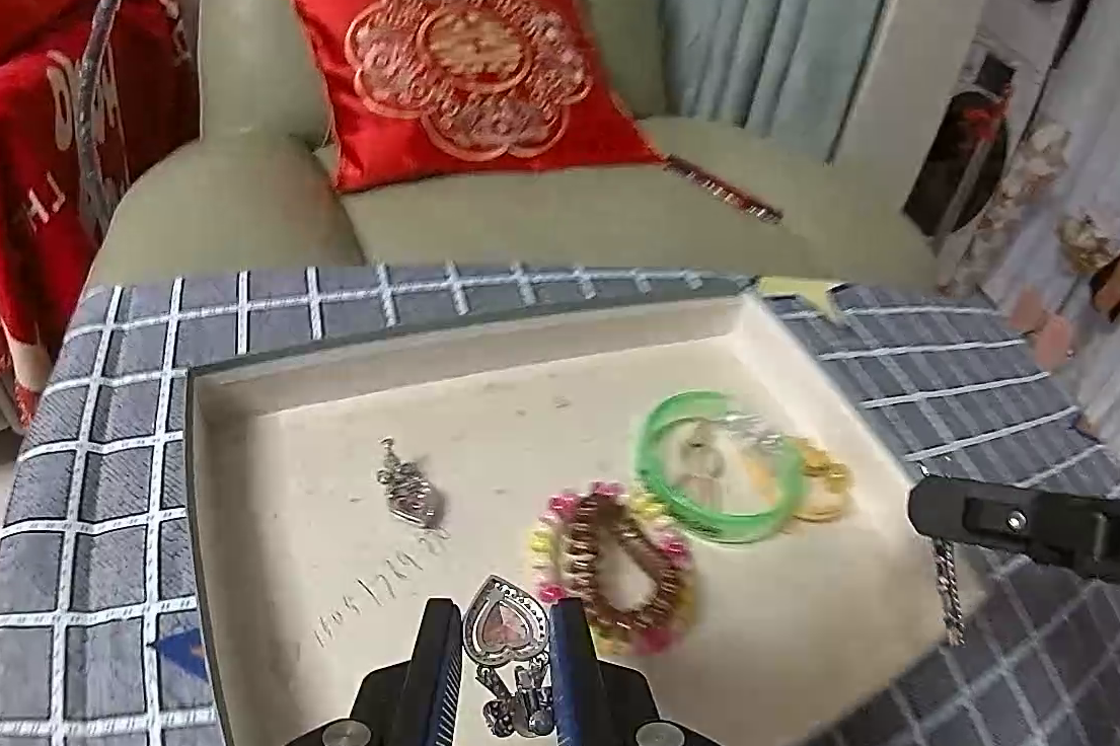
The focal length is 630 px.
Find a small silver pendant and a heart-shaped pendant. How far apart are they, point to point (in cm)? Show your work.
Small silver pendant: at (412, 487), depth ≈ 23.8 cm
Heart-shaped pendant: at (506, 628), depth ≈ 12.7 cm
Offset across the image ≈ 4.4 cm
Depth offset = 23.8 - 12.7 = 11.1 cm
Total distance = √(offset across the image² + depth offset²) = √(4.4² + 11.1²) = 11.9 cm
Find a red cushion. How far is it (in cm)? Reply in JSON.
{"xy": [470, 69], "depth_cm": 64.9}
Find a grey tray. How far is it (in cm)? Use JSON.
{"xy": [795, 358], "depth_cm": 30.3}
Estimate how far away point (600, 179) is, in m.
0.677
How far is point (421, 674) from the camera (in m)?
0.090
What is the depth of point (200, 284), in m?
0.315
